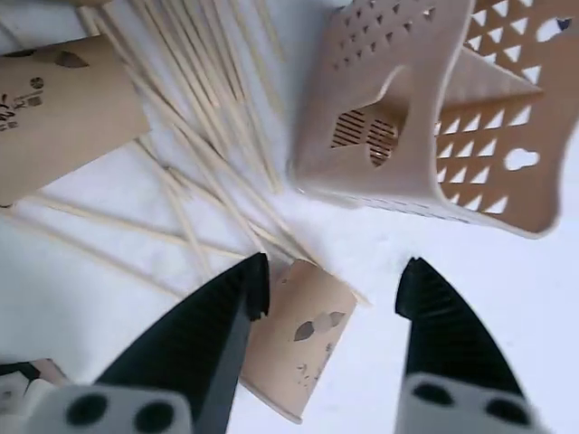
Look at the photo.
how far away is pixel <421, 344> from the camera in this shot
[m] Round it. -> approx. 0.09 m
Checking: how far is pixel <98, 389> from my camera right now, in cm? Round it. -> approx. 8 cm
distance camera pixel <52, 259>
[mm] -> approx. 252 mm
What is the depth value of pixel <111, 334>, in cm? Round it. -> approx. 27 cm
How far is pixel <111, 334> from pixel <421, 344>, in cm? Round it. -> approx. 23 cm
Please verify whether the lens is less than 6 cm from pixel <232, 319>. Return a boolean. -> false
